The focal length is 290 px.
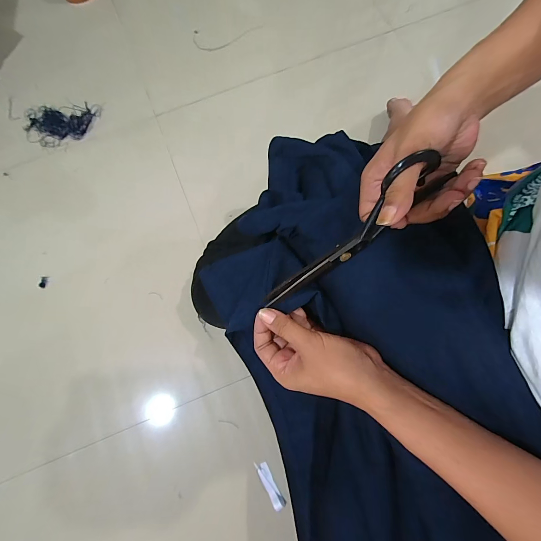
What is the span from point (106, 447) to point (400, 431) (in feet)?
1.577

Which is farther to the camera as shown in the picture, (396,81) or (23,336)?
(396,81)

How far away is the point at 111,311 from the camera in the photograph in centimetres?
54.8

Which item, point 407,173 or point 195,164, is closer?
point 407,173

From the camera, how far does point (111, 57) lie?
0.780m

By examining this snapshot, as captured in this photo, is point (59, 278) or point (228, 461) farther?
point (59, 278)

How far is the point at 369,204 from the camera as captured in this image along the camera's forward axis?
0.302 meters

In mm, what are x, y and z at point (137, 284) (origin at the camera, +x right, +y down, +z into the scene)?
(-258, 27, 555)

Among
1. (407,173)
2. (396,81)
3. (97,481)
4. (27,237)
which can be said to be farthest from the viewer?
(396,81)

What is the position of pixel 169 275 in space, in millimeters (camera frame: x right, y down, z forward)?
(-198, 9, 560)

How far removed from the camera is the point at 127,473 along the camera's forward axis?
0.474 metres

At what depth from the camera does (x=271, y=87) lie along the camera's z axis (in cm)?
66.5

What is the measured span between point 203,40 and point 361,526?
1427 millimetres

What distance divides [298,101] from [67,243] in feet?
1.945

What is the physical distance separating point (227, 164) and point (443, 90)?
46.1cm

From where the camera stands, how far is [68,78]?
0.731 meters

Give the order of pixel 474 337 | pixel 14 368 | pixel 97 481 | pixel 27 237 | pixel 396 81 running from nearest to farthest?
pixel 474 337, pixel 97 481, pixel 14 368, pixel 27 237, pixel 396 81

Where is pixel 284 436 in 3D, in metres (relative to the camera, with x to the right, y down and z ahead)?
(0.019, 0.227, 0.393)

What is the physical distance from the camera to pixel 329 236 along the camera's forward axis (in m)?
0.347

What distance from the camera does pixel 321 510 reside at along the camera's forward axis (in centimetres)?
35.1

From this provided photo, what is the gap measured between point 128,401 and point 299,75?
30.53 inches

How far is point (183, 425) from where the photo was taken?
0.494 metres

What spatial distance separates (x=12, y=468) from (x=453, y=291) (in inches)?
28.08
